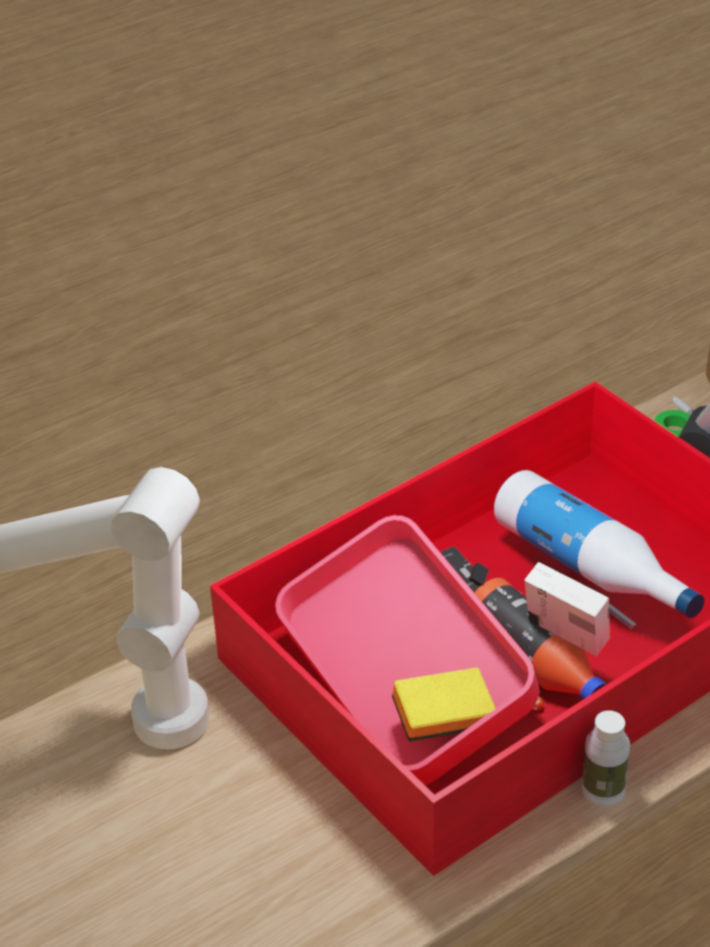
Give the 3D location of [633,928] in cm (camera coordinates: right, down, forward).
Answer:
(40.7, 66.5, 255.0)

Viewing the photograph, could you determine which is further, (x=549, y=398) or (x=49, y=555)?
(x=549, y=398)

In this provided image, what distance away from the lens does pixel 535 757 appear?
1.823 meters

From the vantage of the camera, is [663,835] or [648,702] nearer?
[648,702]

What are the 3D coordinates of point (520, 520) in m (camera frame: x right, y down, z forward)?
(0.201, 0.056, 2.111)

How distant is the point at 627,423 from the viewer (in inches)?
87.60

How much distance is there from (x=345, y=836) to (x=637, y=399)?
181.8cm

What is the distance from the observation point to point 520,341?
12.005 feet

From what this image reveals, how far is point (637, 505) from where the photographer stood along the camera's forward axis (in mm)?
2244

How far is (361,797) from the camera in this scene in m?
1.885

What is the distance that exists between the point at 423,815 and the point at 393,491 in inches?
18.24

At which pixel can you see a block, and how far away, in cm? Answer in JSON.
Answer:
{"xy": [478, 574], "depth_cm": 204.3}

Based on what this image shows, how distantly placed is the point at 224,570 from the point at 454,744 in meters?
1.336

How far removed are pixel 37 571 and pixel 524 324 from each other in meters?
1.190

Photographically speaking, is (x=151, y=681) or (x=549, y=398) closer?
(x=151, y=681)

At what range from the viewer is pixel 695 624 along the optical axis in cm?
207.9

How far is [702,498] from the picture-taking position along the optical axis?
216.5cm

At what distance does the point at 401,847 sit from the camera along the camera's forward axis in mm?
1846

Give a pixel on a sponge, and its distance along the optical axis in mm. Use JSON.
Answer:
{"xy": [441, 703], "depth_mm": 1890}
